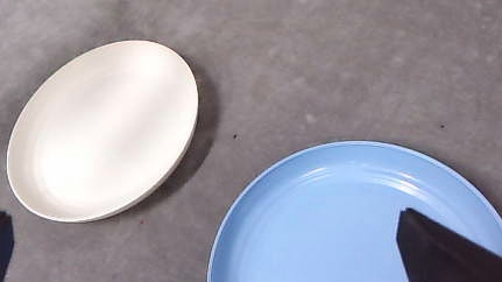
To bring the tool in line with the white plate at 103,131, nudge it left.
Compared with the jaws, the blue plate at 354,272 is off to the right.
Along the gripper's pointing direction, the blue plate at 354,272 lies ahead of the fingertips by 191 mm.
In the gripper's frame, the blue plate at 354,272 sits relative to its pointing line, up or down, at 169 mm down.
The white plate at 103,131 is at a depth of 518 mm.
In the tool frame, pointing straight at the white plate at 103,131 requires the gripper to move down.
